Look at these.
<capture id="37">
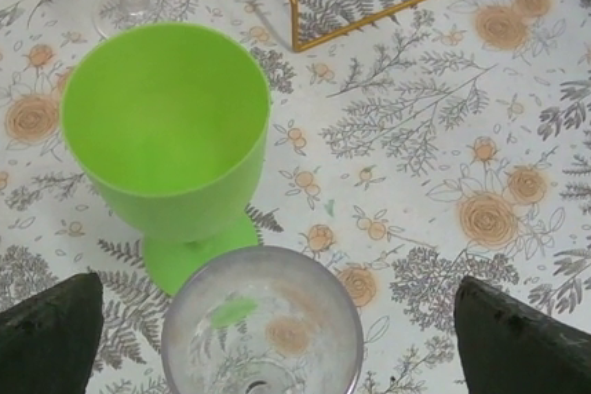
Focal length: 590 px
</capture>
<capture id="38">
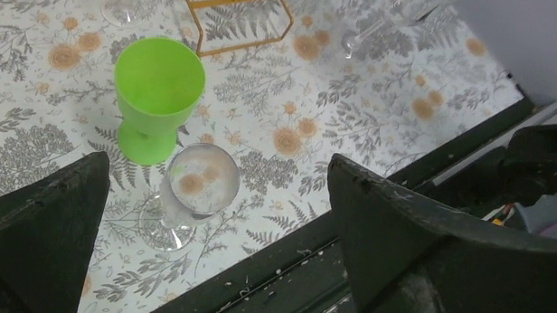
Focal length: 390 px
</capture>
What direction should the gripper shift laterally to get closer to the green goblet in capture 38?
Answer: left
